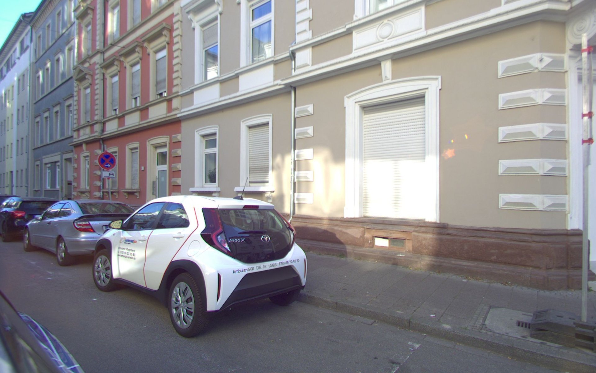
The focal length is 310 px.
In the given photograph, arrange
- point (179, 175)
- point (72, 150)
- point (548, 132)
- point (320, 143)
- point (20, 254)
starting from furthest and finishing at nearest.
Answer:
point (72, 150) → point (179, 175) → point (20, 254) → point (320, 143) → point (548, 132)

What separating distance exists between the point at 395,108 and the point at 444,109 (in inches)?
42.9

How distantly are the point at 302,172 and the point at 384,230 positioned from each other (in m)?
2.44

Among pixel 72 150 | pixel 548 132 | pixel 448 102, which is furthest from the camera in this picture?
pixel 72 150

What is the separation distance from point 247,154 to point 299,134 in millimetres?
2294

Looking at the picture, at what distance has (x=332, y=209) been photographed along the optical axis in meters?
7.13

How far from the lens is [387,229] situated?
6.18m

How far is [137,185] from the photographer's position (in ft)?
44.7

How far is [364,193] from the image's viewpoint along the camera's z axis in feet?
22.8

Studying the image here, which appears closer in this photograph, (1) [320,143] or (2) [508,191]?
(2) [508,191]

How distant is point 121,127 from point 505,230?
1562cm

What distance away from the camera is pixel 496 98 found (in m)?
5.16

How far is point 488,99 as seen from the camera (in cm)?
529

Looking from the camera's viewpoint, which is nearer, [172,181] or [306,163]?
[306,163]

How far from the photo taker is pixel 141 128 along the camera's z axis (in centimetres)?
1332

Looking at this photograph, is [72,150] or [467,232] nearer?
[467,232]

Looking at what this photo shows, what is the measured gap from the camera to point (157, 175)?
515 inches

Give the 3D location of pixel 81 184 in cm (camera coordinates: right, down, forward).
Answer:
(-1203, -5, 1757)

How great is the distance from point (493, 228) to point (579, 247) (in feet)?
3.67

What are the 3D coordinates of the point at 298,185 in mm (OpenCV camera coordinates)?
(117, 10, 7808)

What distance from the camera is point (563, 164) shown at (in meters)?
4.71

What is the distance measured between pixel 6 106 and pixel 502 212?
142ft

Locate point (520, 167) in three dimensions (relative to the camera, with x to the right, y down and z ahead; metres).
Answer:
(3.61, -0.28, 4.92)
